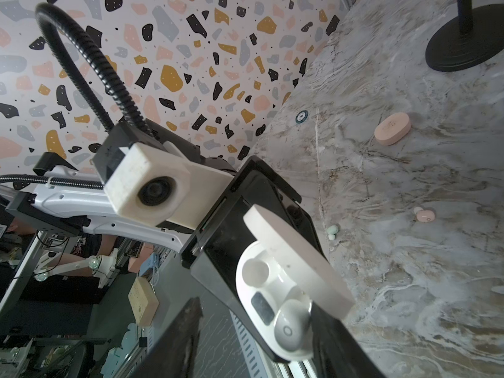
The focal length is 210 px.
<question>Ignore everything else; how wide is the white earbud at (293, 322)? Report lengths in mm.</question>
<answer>15 mm</answer>
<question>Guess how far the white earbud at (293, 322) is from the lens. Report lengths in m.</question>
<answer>0.100 m</answer>
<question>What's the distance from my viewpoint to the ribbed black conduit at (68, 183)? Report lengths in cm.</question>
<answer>30.0 cm</answer>
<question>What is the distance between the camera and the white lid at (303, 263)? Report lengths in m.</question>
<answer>0.078 m</answer>
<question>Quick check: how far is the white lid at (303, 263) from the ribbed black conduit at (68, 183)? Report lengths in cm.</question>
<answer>36.2 cm</answer>
